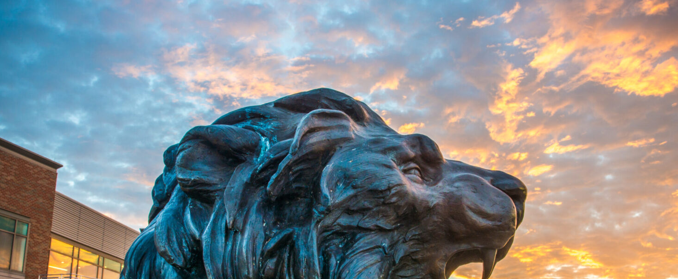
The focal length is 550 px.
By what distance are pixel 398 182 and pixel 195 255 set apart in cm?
106

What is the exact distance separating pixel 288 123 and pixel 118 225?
24926 mm

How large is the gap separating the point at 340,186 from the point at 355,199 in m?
0.09

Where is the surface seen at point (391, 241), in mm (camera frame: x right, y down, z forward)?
(253, 490, 2624)

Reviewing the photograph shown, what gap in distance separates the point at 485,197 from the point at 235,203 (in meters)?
1.23

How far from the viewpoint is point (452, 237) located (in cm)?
273

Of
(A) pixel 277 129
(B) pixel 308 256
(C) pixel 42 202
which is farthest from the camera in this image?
(C) pixel 42 202

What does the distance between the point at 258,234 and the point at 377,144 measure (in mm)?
735

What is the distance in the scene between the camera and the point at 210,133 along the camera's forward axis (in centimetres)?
287

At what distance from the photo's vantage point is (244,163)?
2858mm

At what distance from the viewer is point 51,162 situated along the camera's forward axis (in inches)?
898

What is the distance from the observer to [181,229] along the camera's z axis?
2.78m

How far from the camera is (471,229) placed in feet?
8.89

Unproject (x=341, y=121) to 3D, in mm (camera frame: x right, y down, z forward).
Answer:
(11, -94, 2827)

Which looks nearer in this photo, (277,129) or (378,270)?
(378,270)

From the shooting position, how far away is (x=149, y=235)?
3.04 metres

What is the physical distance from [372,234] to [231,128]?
3.14 ft

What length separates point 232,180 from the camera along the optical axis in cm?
272

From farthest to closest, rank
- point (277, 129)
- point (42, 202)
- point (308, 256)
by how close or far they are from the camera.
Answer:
point (42, 202) → point (277, 129) → point (308, 256)

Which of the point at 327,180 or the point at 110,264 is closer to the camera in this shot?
the point at 327,180

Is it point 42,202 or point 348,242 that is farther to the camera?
point 42,202

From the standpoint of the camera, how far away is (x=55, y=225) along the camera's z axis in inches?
905

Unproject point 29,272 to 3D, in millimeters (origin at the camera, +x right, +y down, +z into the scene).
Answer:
(-11836, 5084, 21047)
